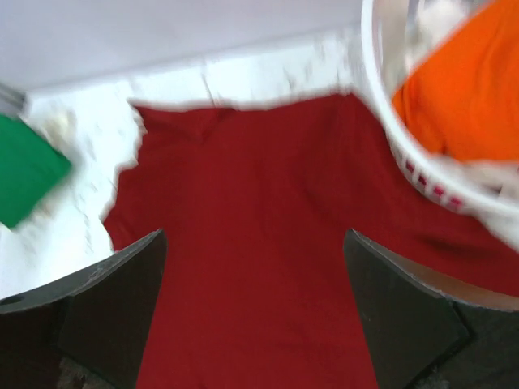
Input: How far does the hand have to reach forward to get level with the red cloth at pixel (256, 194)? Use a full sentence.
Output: The approach depth from the fingertips to the red cloth is about 23.9 cm.
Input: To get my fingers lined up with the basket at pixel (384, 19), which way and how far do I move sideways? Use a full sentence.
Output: Centering the tool tip on the basket calls for a sideways translation of 14.8 cm right.
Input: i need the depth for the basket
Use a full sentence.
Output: Looking through the camera, the basket is about 35.5 cm away.
